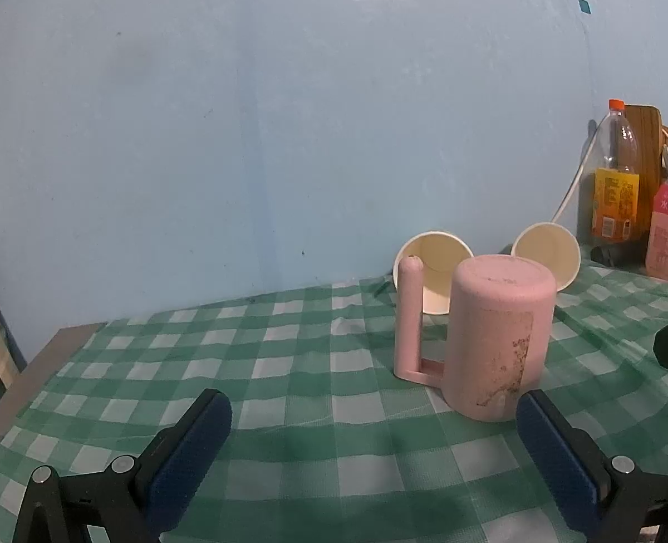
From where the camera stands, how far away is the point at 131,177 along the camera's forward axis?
1.190ft

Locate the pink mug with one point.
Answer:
[496, 338]

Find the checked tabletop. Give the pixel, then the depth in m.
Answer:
[285, 394], 0.246 m

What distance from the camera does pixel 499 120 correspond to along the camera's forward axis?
41.1cm

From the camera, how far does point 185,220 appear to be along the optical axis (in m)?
0.393

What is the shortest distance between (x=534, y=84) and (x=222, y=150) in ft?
1.480

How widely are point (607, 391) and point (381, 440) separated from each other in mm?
176

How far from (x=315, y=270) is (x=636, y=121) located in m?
0.585

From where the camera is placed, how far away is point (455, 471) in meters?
0.160

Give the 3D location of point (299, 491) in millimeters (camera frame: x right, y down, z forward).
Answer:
(-22, 121, 162)

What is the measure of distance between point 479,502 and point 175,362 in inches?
11.15

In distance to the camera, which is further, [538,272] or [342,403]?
[342,403]

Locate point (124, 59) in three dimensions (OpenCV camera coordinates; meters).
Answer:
(-0.272, -0.267, 0.310)

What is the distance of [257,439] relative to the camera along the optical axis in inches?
8.00

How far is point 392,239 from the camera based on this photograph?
0.443 metres

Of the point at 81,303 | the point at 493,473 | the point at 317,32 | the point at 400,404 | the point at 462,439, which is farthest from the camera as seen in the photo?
the point at 81,303

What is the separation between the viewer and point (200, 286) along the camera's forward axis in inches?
16.55

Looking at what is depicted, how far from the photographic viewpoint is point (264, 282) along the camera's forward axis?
0.433 m

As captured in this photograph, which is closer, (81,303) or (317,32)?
(317,32)
